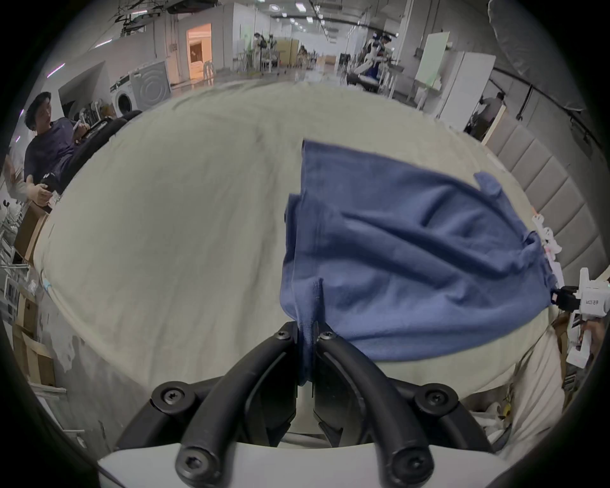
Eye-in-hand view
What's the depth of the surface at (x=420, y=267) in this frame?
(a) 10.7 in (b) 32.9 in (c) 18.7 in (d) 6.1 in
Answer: (d) 6.1 in
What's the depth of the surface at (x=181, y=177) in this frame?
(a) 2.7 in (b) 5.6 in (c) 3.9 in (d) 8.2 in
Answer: (d) 8.2 in
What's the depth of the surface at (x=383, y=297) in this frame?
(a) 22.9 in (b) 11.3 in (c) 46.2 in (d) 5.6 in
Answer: (d) 5.6 in
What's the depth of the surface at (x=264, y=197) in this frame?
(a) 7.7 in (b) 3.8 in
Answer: (a) 7.7 in
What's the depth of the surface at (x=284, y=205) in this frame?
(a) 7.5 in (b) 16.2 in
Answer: (a) 7.5 in
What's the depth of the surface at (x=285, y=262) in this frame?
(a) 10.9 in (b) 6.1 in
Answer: (b) 6.1 in
